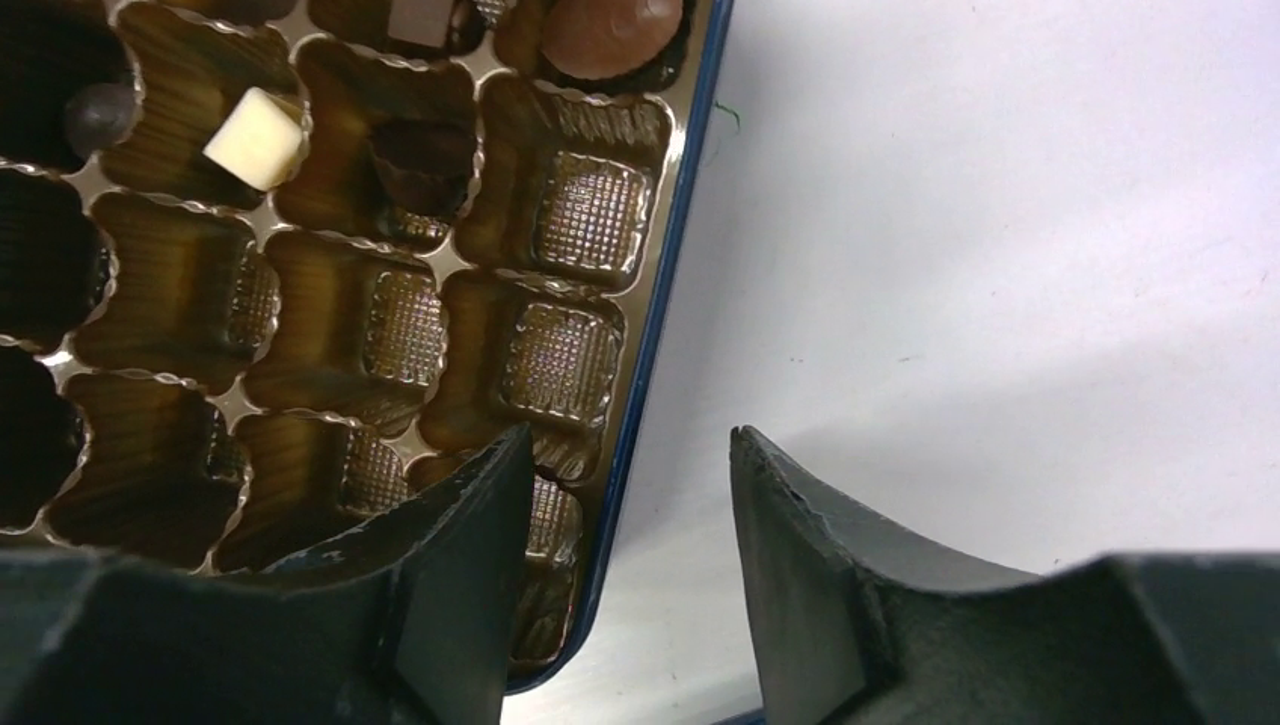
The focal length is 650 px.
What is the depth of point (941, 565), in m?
0.071
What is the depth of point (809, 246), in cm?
18.5
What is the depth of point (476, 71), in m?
0.139
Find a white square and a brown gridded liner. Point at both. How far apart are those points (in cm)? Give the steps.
White square: at (255, 144), depth ≈ 15.7 cm
Brown gridded liner: at (269, 355), depth ≈ 15.6 cm
Gap across the image ≈ 5.1 cm
Depth gap = 15.7 − 15.6 = 0.1 cm
Total distance = √(gap across the image² + depth gap²) = √(5.1² + 0.1²) = 5.1 cm
